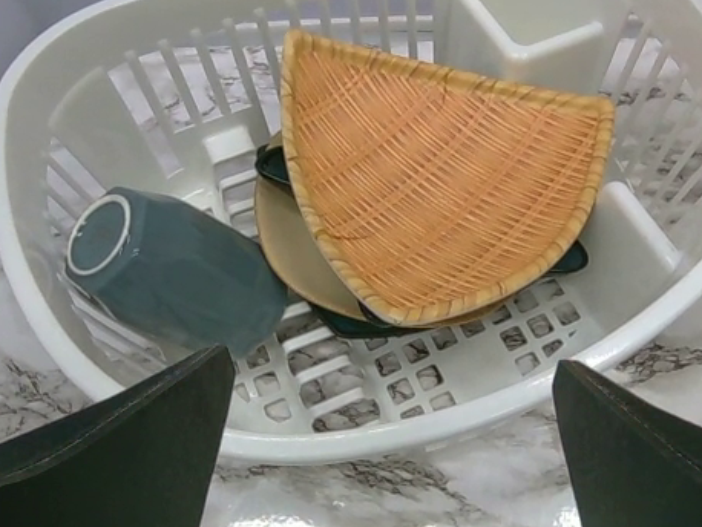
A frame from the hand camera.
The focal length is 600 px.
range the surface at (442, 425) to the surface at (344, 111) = 253mm.
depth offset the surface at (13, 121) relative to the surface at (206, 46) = -74mm.
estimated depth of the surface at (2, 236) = 304mm.
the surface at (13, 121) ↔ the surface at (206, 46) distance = 132mm.
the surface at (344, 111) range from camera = 419mm.
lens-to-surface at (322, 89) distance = 415mm.
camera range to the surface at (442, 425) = 234mm.
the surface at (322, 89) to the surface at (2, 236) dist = 212mm.
